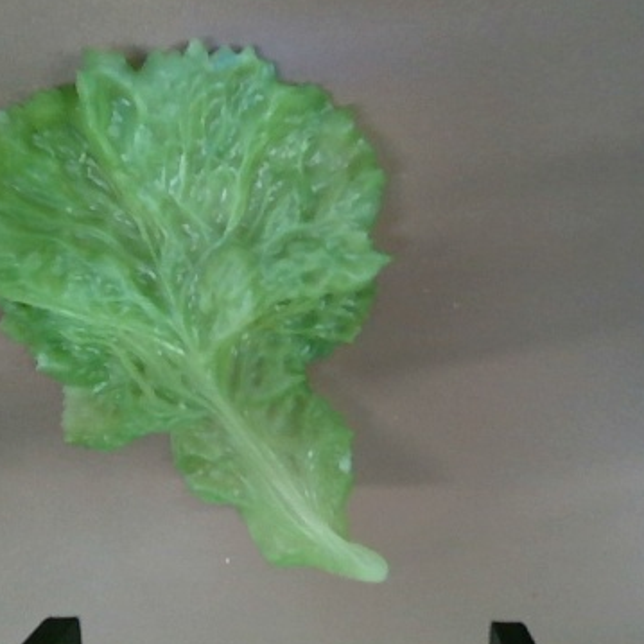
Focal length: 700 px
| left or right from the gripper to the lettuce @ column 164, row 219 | Left. |
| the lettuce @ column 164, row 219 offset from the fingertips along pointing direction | 2.6 cm. |
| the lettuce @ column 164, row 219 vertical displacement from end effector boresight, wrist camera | Up 10.0 cm. |
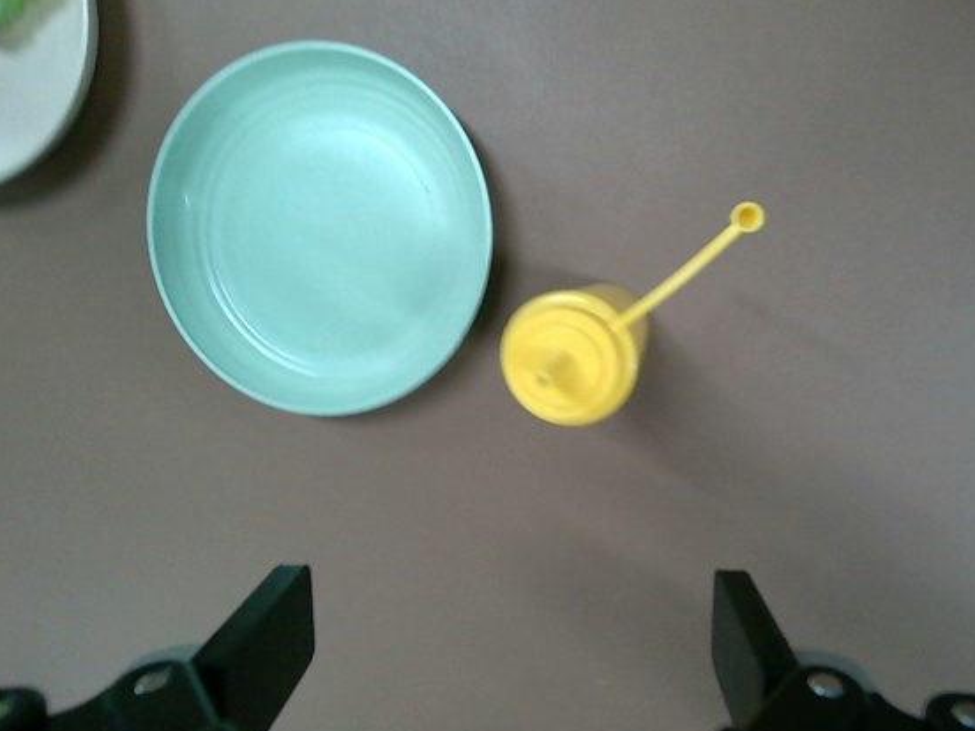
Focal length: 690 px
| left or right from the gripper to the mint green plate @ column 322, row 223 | Left. |
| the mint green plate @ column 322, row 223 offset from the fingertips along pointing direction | 23.9 cm. |
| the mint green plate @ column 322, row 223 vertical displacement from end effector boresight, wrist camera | Up 9.8 cm. |
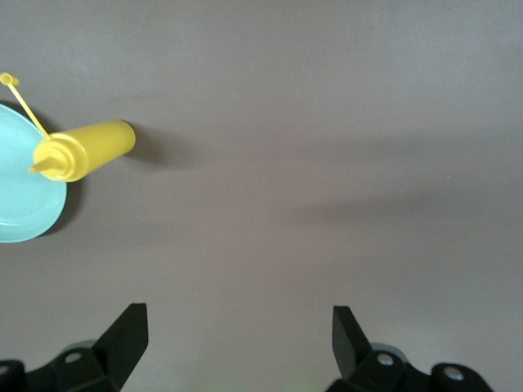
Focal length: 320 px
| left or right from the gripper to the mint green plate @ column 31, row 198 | Left. |
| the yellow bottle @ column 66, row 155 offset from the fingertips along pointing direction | 14.1 cm. |
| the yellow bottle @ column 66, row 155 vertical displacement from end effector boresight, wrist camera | Up 8.3 cm. |
